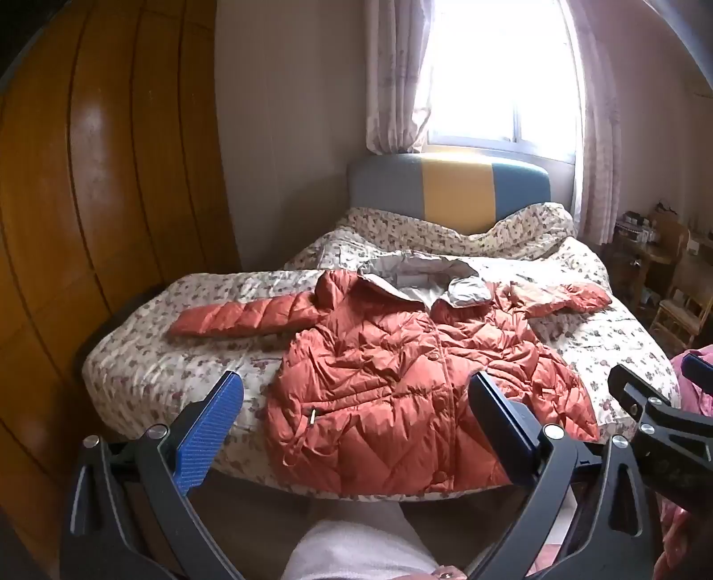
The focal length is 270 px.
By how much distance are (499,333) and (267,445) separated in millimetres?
461

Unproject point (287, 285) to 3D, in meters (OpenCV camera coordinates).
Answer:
(-0.195, -0.038, 0.762)

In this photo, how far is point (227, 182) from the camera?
1.700 meters

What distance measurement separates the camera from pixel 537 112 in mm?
1185

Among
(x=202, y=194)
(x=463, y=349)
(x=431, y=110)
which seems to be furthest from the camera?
(x=202, y=194)

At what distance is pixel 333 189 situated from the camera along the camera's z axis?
162.6 centimetres

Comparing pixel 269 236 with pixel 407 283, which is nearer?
pixel 407 283

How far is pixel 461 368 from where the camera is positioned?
1.230ft

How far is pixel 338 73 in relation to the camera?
48.95 inches

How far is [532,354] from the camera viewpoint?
402mm

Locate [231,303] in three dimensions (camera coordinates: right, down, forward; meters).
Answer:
(-0.318, 0.012, 0.649)

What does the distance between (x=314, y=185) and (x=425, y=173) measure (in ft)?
2.379

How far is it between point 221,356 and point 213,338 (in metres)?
0.076

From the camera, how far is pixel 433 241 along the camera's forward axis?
1.273 metres

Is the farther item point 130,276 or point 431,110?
point 431,110

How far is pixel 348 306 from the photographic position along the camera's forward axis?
1.877 ft

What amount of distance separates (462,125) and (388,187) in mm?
723

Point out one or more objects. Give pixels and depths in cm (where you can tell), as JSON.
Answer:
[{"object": "floral bedspread", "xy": [146, 344], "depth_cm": 54.9}, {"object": "wooden wardrobe", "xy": [88, 201]}]
